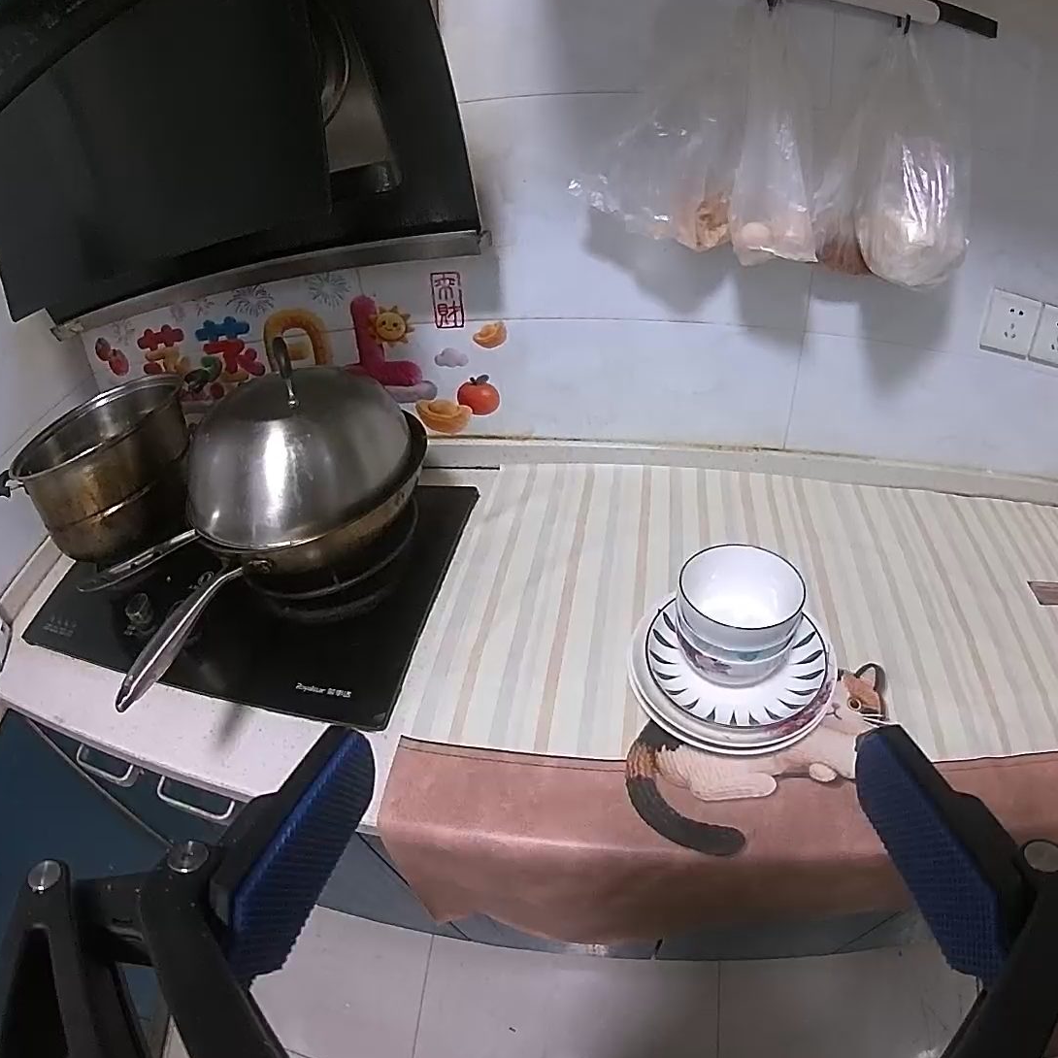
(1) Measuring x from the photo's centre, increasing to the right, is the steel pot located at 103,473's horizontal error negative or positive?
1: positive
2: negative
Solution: 2
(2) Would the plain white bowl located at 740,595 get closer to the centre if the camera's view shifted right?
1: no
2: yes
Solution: 2
